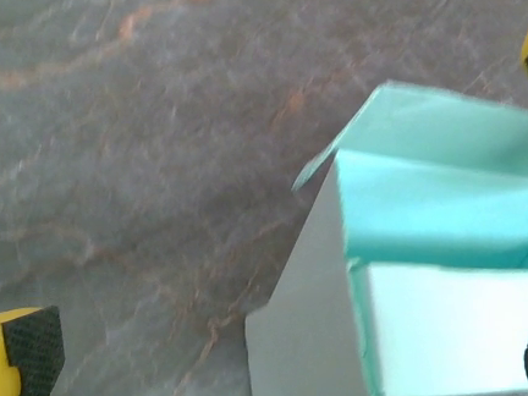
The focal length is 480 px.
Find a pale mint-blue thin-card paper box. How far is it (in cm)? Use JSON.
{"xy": [450, 231], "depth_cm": 22.6}
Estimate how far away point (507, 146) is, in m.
0.19
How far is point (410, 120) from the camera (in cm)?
16.8
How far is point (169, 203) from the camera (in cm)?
24.6
